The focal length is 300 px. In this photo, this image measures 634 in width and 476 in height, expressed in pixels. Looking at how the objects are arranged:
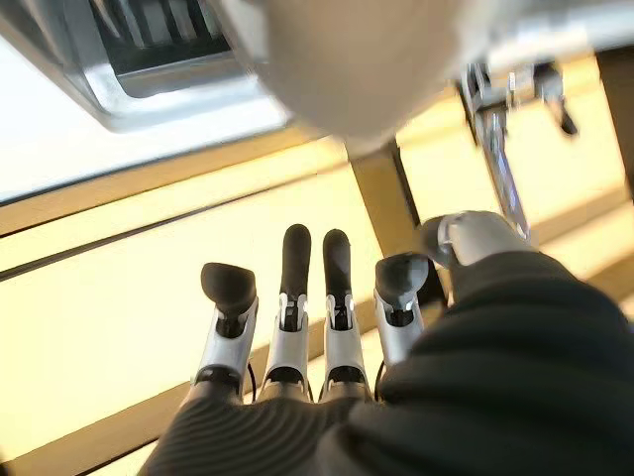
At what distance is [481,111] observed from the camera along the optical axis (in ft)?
1.109

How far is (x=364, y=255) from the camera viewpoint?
1.509 feet

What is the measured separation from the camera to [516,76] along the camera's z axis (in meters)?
0.311

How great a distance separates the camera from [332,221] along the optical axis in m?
0.442

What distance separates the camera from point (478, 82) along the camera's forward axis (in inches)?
12.73

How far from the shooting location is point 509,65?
31.3cm

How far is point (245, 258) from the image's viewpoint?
41.1cm
